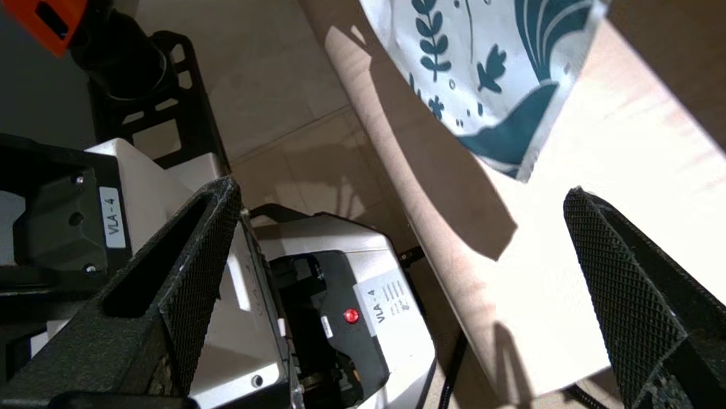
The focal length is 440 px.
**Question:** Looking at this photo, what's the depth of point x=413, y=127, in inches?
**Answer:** 14.2 inches.

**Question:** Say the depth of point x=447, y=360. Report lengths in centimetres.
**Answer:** 105.8 centimetres.

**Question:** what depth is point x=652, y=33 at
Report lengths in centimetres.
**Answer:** 35.0 centimetres.

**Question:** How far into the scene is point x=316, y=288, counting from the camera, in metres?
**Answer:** 0.902 metres.

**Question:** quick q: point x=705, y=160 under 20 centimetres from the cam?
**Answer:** No.

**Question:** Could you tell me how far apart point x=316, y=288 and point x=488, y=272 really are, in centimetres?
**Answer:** 63.3 centimetres.

